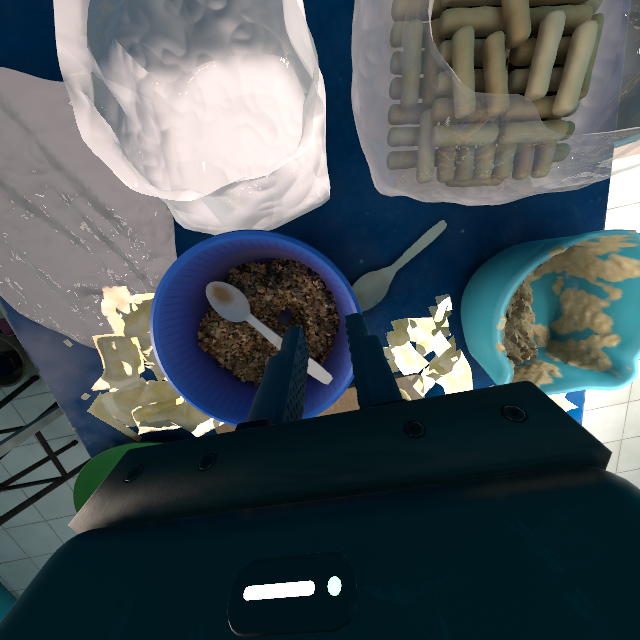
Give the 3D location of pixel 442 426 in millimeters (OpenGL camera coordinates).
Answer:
(27, -23, -53)

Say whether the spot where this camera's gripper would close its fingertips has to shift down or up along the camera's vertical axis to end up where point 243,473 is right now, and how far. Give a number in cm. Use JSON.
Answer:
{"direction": "down", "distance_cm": 2.6}

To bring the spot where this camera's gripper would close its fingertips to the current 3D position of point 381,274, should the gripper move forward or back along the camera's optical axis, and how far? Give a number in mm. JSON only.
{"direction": "forward", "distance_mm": 85}

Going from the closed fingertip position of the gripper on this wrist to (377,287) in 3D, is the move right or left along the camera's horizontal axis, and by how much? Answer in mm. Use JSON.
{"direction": "right", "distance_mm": 53}

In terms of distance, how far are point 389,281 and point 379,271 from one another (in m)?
0.01

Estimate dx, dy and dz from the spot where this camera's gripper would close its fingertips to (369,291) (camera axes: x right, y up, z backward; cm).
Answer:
(4.5, 3.7, -9.3)

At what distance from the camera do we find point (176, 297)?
0.18m

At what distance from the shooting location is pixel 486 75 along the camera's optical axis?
0.17 m

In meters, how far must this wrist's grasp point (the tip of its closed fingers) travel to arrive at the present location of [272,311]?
0.10

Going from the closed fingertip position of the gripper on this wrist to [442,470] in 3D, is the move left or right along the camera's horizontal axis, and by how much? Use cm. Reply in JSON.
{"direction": "right", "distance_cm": 1.9}

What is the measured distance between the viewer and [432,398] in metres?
0.06

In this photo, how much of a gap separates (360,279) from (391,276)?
30mm

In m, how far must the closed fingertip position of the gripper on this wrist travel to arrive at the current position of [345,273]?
0.11

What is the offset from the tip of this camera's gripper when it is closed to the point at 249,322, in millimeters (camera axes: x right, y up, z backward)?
(-64, 7, -55)

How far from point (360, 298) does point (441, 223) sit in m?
0.10

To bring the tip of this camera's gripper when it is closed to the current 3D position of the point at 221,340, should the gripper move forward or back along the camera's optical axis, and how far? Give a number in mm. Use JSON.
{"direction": "forward", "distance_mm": 69}

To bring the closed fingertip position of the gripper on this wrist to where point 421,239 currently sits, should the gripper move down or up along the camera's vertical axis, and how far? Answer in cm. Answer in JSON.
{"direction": "up", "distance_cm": 8.4}

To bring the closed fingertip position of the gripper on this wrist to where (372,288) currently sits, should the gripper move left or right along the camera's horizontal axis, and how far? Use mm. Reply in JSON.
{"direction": "right", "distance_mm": 48}

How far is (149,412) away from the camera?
267mm

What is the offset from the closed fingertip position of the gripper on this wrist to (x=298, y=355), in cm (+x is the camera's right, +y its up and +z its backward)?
(-1.5, -0.9, 2.8)
